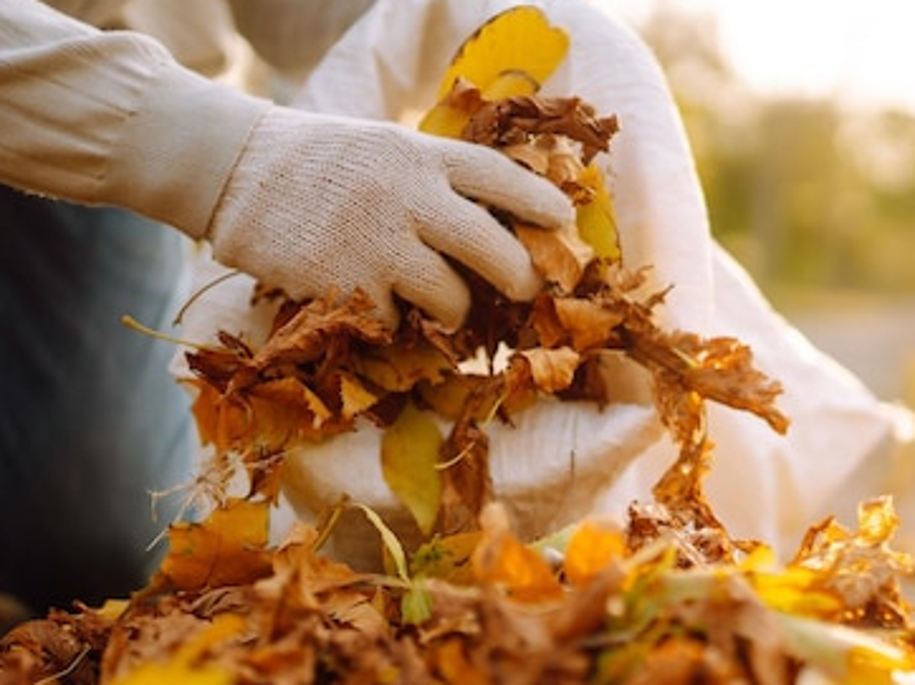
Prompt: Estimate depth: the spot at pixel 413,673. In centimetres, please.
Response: 83.0 cm

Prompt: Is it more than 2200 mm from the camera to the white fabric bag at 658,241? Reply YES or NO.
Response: NO

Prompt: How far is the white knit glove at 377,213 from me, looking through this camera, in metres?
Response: 0.997 m

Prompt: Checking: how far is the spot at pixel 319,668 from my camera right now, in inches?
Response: 33.5 in

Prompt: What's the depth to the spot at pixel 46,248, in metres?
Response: 1.578 m

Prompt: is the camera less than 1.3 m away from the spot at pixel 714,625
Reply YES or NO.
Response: YES

